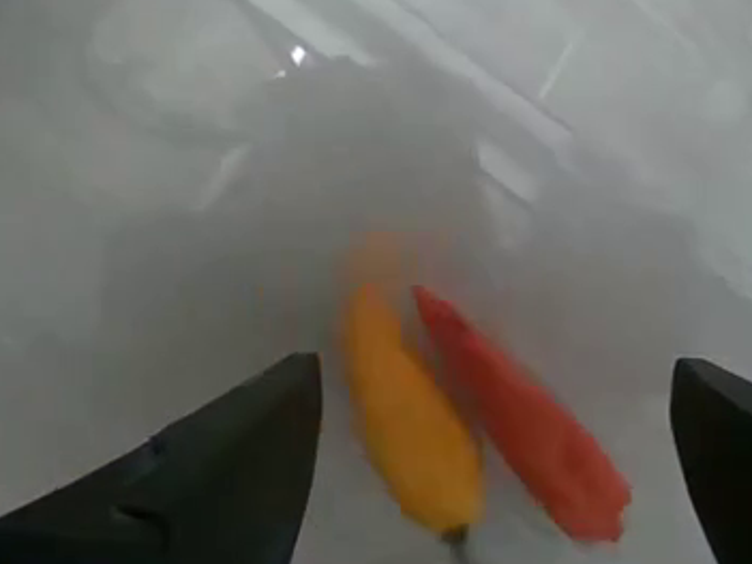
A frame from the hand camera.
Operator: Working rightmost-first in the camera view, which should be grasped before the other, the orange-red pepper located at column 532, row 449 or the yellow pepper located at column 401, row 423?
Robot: the orange-red pepper
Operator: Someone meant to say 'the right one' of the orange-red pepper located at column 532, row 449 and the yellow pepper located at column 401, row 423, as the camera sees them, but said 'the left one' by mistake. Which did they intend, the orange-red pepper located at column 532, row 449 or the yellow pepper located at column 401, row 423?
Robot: the orange-red pepper
